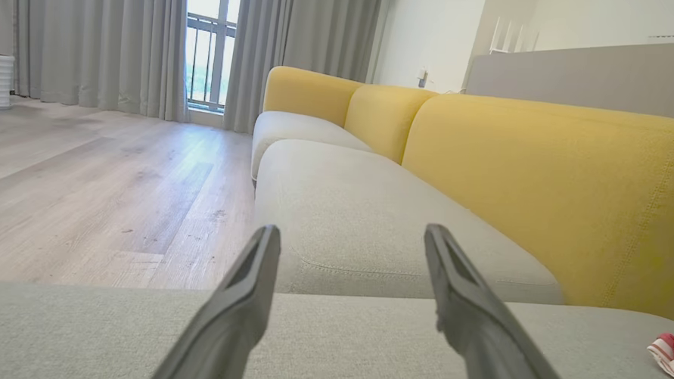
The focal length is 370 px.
farther from camera (the yellow padded backrest at [576, 183] vs the spot at [7, 14])	spot at [7, 14]
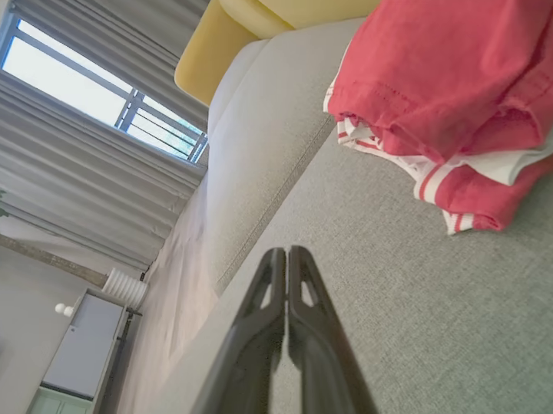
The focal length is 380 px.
farther from camera (the spot at [92, 165] vs the spot at [543, 173])	spot at [92, 165]
